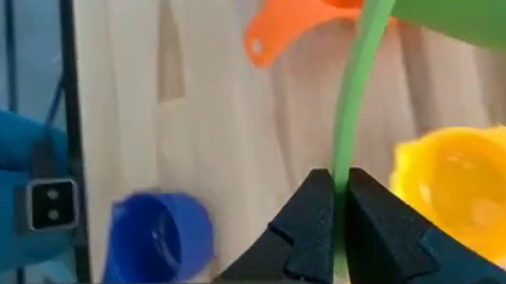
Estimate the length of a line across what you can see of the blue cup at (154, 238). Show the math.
Physical size ≈ 8.2 cm
Endpoints: (109, 238), (213, 238)
Size in pixels = 213 − 109 = 104 px
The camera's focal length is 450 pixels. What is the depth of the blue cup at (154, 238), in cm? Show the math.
Depth = focal length × physical size / size in pixels = 450 × 8.2 / 104 = 35.5 cm
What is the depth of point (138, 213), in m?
0.350
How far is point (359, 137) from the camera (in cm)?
30.4
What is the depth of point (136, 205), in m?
0.343
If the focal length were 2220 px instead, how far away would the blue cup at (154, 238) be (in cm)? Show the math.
Depth = focal length × physical size / size in pixels = 2220 × 8.2 / 104 = 175.0 cm
